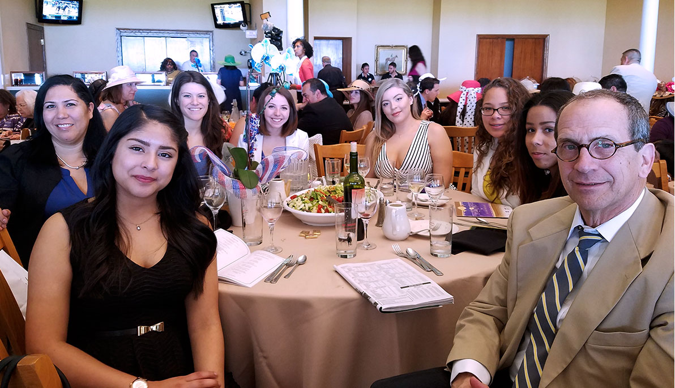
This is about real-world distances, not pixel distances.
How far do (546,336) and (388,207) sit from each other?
0.91 metres

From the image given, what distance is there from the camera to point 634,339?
44.6 inches

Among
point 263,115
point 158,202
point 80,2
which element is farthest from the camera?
point 80,2

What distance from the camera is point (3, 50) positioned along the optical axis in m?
9.89

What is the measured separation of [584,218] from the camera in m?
1.32

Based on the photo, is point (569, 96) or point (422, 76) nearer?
point (569, 96)

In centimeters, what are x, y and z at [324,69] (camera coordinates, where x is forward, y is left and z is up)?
(885, 23, 217)

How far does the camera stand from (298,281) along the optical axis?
5.58 feet

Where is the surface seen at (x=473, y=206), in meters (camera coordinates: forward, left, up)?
(2.52, -0.68, -0.06)

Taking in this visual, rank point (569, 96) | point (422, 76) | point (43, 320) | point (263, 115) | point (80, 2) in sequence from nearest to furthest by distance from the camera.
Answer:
point (43, 320), point (569, 96), point (263, 115), point (422, 76), point (80, 2)

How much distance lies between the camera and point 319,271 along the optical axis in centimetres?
179

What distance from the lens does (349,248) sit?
6.29 feet

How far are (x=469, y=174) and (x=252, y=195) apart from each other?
71.8 inches

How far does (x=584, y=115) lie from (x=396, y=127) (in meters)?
2.58

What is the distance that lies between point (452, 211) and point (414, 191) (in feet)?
2.19

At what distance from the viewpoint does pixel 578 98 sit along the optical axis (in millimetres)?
1263

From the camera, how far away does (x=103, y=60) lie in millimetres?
12859

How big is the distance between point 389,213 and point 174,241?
88cm

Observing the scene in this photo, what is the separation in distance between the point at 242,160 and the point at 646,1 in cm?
1055

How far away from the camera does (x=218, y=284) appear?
1.69 m

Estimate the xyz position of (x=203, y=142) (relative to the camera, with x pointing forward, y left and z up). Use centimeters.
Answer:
(355, 94, 36)

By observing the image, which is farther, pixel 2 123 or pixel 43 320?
pixel 2 123

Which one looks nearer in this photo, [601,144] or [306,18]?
[601,144]
